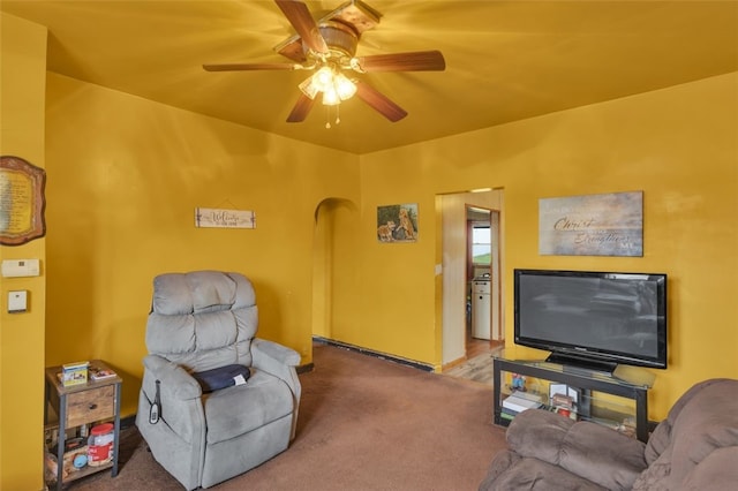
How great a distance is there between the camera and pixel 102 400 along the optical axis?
2326mm

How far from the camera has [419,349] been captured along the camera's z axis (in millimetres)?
4473

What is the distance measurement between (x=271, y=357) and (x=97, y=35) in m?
2.27

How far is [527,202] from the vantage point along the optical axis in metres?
3.62

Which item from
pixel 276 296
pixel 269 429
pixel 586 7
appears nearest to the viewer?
pixel 586 7

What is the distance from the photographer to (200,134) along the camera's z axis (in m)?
3.51

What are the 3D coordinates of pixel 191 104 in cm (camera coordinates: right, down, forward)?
(-149, -119, 327)

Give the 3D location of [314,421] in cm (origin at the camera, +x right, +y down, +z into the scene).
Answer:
(-44, 142, 312)

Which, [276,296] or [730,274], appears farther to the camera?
[276,296]

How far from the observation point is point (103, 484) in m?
2.31

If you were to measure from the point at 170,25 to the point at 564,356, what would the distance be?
3.56m

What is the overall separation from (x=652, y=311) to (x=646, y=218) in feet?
2.42

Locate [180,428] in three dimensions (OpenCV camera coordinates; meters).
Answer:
(-1.07, 1.04, 2.21)

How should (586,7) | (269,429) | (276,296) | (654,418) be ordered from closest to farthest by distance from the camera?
1. (586,7)
2. (269,429)
3. (654,418)
4. (276,296)

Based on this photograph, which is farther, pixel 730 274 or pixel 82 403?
pixel 730 274

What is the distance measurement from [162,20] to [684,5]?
2.66 meters

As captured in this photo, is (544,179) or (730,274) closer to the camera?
(730,274)

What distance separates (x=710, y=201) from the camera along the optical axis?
2.76 meters

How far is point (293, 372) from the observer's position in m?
2.72

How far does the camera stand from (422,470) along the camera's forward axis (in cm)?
248

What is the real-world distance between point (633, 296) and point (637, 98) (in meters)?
1.54

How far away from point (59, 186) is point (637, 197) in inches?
169

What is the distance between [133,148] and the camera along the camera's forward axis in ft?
10.2
